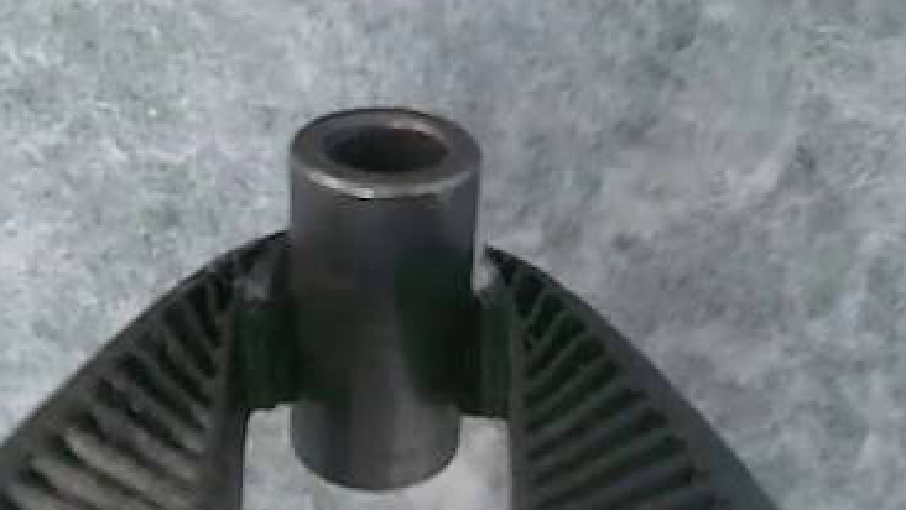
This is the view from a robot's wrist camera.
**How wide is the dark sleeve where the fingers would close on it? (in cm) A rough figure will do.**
2 cm

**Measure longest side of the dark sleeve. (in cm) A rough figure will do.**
4 cm

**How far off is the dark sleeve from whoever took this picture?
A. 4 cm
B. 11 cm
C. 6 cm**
B

